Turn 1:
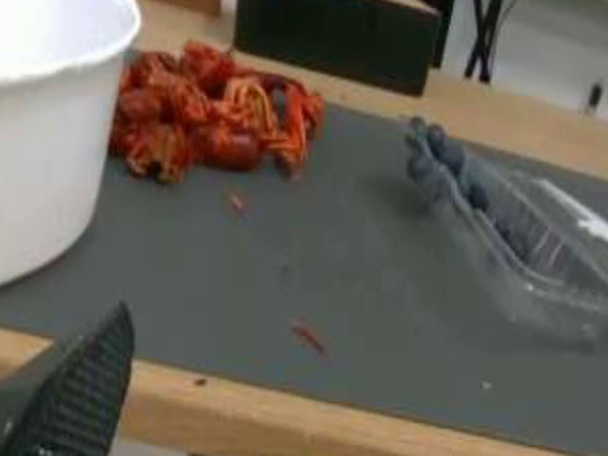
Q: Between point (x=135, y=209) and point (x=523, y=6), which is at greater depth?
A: point (x=523, y=6)
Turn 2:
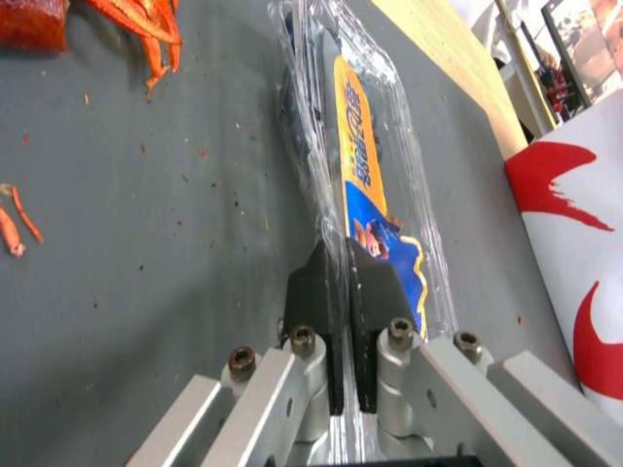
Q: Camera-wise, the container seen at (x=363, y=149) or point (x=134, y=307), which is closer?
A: point (x=134, y=307)
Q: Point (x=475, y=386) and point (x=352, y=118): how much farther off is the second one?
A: 0.101m
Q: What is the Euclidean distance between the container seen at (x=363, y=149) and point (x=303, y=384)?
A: 0.110m
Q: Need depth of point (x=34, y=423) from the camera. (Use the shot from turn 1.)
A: 0.090m
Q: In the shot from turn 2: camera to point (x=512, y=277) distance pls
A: 0.341m
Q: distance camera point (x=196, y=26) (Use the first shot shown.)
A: 0.808m
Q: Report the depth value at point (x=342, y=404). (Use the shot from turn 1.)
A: 0.323m
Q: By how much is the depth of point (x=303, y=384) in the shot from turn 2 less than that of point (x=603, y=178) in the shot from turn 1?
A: 0.613m
